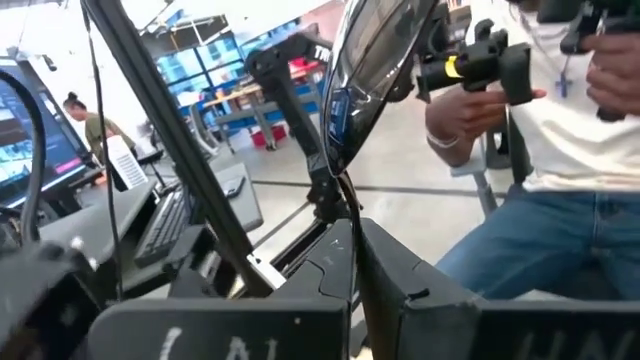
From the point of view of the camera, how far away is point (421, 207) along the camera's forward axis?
87.45 inches

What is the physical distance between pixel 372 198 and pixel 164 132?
2228 millimetres

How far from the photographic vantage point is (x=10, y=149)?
898 mm

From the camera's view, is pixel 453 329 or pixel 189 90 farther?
pixel 189 90

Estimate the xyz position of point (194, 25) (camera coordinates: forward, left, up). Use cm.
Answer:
(460.8, 184.0, 226.7)

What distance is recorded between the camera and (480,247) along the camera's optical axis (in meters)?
0.734

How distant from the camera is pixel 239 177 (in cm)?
109.8

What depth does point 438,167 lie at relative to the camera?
2.601 m

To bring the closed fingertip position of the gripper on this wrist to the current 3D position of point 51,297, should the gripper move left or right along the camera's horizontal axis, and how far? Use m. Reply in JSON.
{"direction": "left", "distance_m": 0.133}

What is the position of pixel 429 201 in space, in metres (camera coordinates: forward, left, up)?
(2.250, -0.742, -0.125)

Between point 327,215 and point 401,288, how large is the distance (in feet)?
2.197

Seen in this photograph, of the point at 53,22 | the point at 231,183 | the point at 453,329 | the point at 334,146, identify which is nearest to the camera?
the point at 453,329

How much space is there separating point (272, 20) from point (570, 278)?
4534 mm

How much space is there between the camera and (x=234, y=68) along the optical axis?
15.912 feet

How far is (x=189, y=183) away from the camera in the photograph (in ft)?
1.567

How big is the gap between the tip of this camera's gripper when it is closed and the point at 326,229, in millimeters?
613

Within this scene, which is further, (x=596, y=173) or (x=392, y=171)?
(x=392, y=171)

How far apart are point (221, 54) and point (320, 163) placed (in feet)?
15.581

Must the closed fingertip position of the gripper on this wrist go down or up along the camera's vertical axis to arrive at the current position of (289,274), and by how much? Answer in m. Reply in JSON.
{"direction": "down", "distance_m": 0.156}

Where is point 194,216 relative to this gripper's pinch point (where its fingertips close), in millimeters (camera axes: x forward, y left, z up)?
(382, 205, -31)

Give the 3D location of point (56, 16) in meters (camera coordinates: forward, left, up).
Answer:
(3.911, 3.248, 2.038)

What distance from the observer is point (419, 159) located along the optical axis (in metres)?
2.848

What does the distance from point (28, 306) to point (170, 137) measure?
1.142ft

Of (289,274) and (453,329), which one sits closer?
(453,329)

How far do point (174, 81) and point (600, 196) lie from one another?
523.2 centimetres

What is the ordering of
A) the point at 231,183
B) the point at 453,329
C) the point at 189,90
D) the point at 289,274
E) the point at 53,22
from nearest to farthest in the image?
the point at 453,329
the point at 289,274
the point at 231,183
the point at 53,22
the point at 189,90

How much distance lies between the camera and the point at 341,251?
0.265 ft
